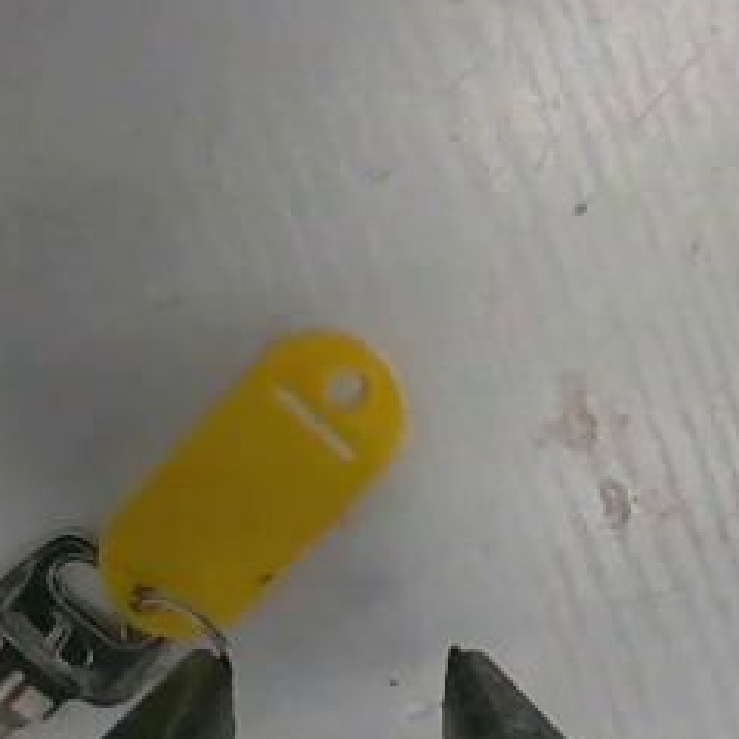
What would you say the width of the yellow tag is?
=> 0.022 metres
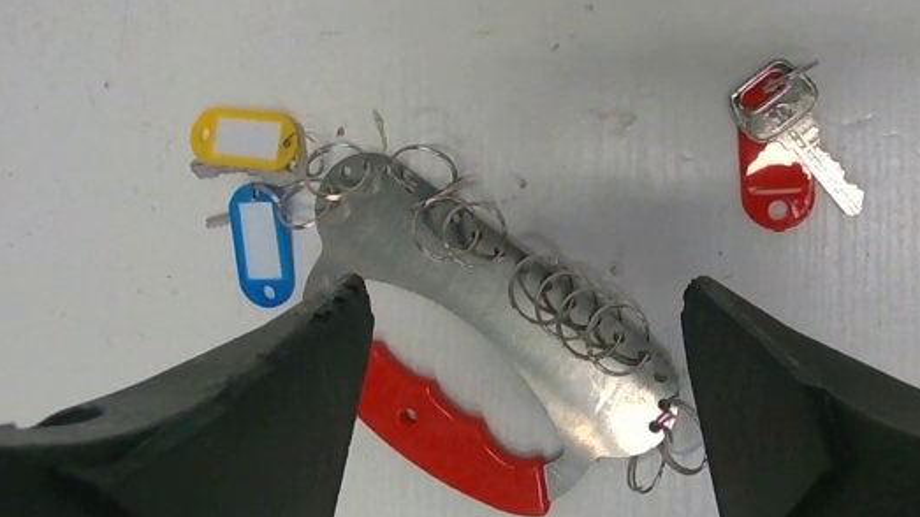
What would you say the width of the yellow-tagged key at (227, 136) is?
=> 0.022 metres
